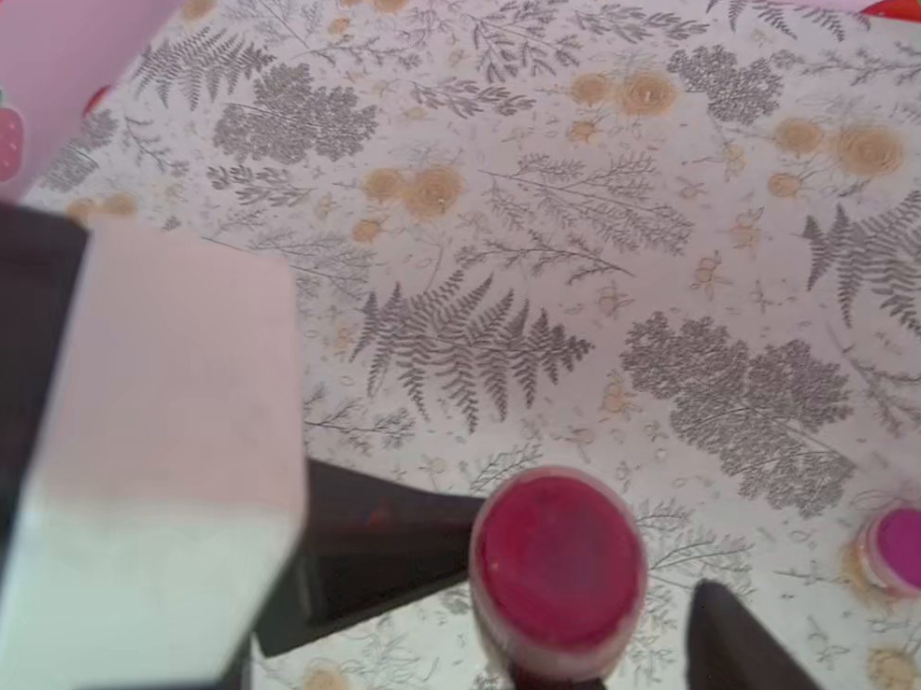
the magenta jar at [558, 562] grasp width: 3 cm
